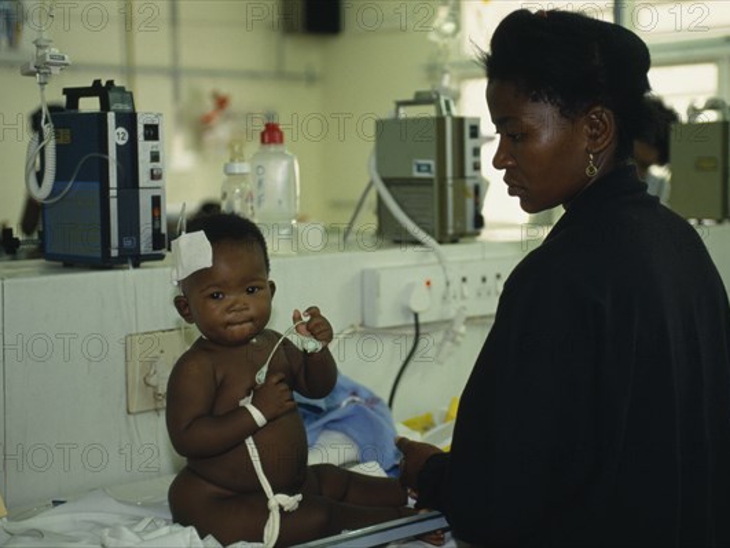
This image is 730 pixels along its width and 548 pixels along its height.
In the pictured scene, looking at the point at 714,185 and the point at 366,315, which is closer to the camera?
the point at 366,315

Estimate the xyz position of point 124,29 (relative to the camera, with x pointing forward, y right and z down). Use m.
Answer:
(4.92, -1.22, -1.23)

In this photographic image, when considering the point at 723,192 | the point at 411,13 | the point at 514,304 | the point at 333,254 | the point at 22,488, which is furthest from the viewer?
the point at 411,13

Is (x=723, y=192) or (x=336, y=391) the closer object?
(x=336, y=391)

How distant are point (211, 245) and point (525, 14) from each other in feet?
1.58

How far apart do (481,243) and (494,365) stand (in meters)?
0.98

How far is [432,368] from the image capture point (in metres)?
1.94

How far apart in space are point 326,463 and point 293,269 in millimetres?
379

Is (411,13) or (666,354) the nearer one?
(666,354)

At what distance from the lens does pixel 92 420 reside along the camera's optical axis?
4.87 feet

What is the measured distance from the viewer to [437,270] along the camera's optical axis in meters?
1.90

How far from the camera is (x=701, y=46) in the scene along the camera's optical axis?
2900 mm

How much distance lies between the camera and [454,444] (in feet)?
3.65

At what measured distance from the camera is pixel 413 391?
6.31 ft

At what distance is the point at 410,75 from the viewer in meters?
5.18

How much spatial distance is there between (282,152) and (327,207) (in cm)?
389

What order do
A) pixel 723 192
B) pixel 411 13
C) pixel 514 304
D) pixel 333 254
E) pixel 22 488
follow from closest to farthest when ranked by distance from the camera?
pixel 514 304 → pixel 22 488 → pixel 333 254 → pixel 723 192 → pixel 411 13

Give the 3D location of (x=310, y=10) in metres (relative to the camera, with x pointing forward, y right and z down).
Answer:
(5.87, -0.33, -1.60)

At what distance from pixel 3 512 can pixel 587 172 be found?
0.85m

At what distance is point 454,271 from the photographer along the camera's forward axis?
1914 mm

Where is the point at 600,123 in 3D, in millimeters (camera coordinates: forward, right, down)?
(1079, 263, -169)

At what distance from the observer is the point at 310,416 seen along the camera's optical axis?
160 cm

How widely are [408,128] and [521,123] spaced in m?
0.94
